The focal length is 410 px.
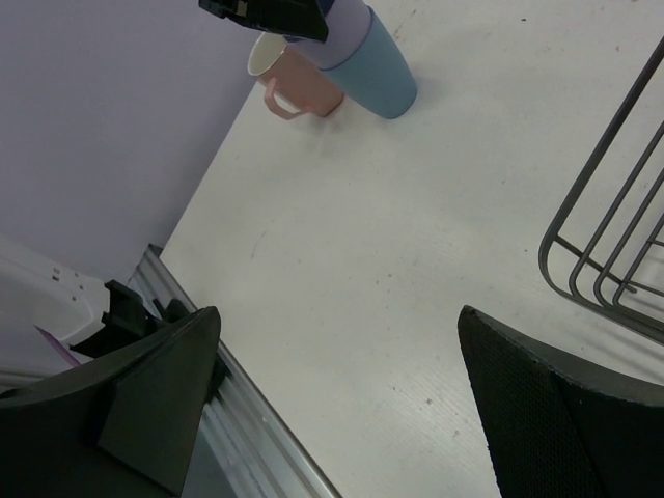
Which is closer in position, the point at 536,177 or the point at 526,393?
the point at 526,393

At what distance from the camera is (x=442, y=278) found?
0.362 metres

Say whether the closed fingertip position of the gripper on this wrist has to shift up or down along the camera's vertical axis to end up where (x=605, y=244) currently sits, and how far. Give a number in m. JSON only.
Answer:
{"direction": "up", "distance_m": 0.026}

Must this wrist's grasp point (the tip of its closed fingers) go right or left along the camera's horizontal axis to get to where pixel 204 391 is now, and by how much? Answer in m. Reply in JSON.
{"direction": "left", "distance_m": 0.044}

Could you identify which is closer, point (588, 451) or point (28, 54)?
point (588, 451)

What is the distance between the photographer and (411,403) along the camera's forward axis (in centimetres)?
34.2

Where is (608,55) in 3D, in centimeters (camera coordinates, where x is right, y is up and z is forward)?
(22.1, 16.5, 33.2)

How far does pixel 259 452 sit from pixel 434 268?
0.881ft

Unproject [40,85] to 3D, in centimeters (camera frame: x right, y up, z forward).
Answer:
(-44.0, 25.0, 59.2)

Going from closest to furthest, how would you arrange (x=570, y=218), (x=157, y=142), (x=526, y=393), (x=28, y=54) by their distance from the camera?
(x=526, y=393) < (x=570, y=218) < (x=28, y=54) < (x=157, y=142)

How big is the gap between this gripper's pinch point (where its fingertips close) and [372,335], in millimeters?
249

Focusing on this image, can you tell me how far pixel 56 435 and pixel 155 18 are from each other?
75.0cm

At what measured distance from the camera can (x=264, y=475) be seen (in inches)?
16.42

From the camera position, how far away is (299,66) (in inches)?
18.89

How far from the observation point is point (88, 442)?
7.4cm

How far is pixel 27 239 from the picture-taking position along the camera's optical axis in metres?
0.655

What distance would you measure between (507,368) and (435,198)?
1.018 feet

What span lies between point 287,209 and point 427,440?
0.335m

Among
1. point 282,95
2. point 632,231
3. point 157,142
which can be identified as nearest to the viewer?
point 632,231

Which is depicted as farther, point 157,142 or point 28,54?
point 157,142

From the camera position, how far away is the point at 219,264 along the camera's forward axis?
611 millimetres

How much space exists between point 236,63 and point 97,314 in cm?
52.6

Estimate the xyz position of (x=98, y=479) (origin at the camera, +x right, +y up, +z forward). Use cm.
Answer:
(-4.6, -4.3, 7.7)

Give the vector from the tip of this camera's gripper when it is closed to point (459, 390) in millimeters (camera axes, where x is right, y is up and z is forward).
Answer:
(95, -89, 171)

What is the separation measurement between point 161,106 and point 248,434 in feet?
1.832

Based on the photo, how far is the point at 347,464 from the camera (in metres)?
0.362

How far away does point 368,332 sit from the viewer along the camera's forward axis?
394 millimetres
